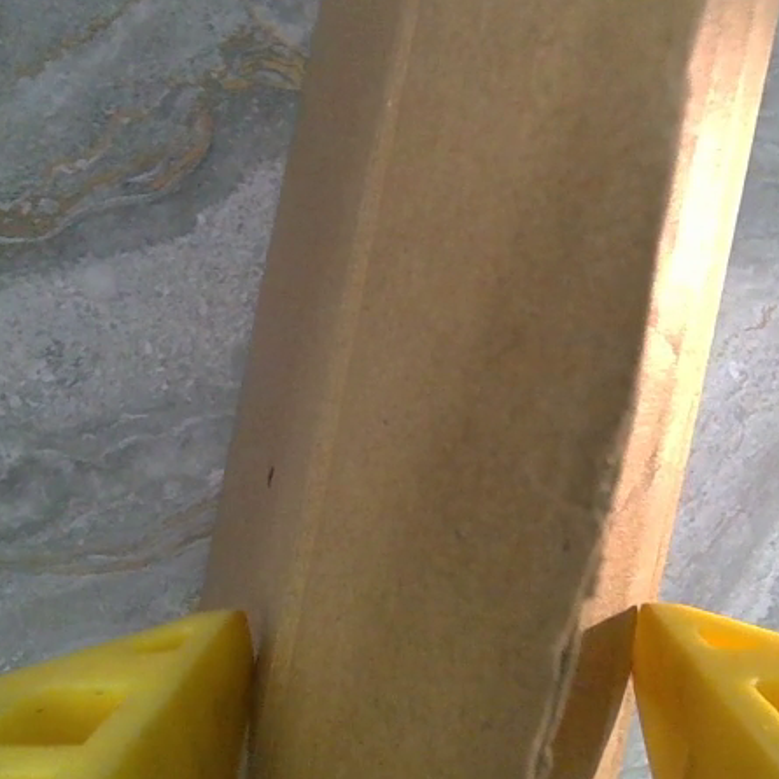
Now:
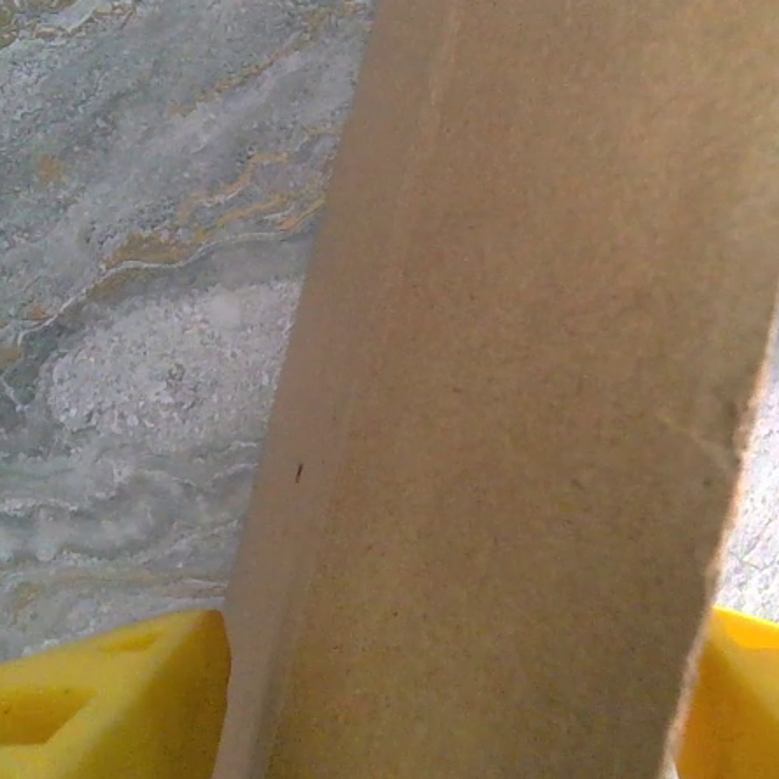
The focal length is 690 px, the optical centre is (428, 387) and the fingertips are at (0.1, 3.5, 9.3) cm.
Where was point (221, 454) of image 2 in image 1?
[110, 428]
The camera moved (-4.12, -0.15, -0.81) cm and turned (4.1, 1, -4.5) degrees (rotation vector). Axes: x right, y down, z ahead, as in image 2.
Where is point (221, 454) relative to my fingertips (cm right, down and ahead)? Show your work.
Match in image 1: (110, 428)
Lens distortion: small
Corrected for the turn = (110, 428) rotated by (-4.1, -1, 4.5) degrees = (89, 452)
Shift in x = 89 − 221 = -132 px
Pixels from centre = 89 − 428 = -339 px
Depth = (focal length × move right − pixels from centre × move ahead) / shift = (690 × (-4.12) − (-339) × (-0.81)) / (-132) = (-2842.8 − 274.59) / (-132) = -3117.39 / (-132) = 23.6 cm
Right of the camera = (x − centre x) × depth / focal length = (221 − 428) × 23.6 / 690 = -7.1 cm
Down from the camera = (y − centre y) × depth / focal length = (454 − 387) × 23.6 / 690 = 2.3 cm
Offset = (right, down, depth) − fingertips = (-7.1, 2.3, 23.6) − (0.1, 3.5, 9.3) = (-7.2, -1.2, 14.3) cm
If I closed now, would that point be between the fingertips? no
